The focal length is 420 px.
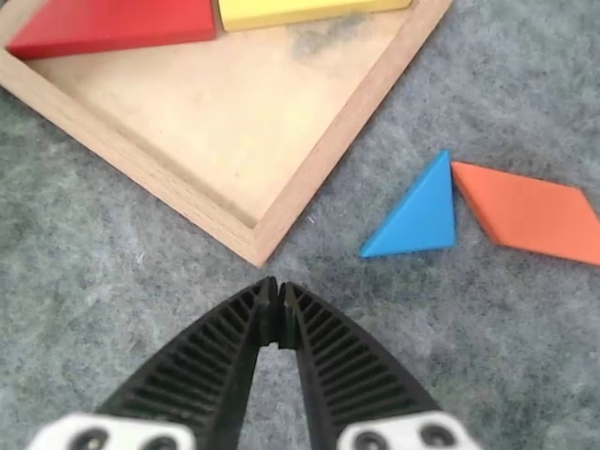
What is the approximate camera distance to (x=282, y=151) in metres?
0.155

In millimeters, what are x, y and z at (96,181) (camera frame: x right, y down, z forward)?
(-71, -14, 153)

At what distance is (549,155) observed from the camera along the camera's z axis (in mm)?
163

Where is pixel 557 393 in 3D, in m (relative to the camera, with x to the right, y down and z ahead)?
(0.097, 0.064, 0.157)

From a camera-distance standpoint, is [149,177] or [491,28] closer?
[149,177]

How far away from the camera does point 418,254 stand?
0.519ft

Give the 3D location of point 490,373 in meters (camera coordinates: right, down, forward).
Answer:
(0.072, 0.056, 0.157)

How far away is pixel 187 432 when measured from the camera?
2.92 inches

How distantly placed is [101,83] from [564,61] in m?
0.175

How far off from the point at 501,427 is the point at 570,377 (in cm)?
3.2

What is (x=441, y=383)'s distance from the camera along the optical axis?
0.156 m

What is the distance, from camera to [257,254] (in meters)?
0.146

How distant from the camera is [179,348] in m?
0.097

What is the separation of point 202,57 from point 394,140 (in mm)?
77

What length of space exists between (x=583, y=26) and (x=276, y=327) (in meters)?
0.167

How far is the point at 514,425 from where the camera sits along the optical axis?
156 mm

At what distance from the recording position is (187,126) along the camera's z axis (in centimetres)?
15.3

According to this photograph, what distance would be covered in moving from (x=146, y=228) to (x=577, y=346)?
0.165m
